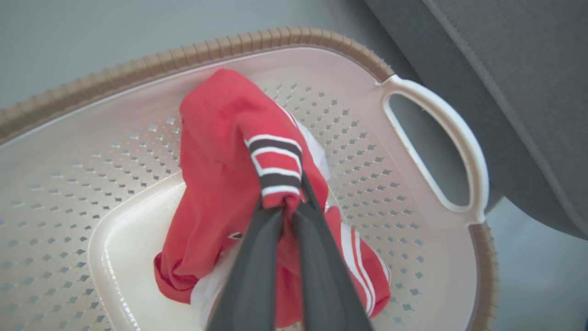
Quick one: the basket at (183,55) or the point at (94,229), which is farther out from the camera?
The point at (94,229)
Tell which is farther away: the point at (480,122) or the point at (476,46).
The point at (480,122)
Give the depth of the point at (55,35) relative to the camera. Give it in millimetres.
249 millimetres
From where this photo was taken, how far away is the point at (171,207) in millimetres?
231 millimetres
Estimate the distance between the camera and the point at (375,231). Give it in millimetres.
219 millimetres
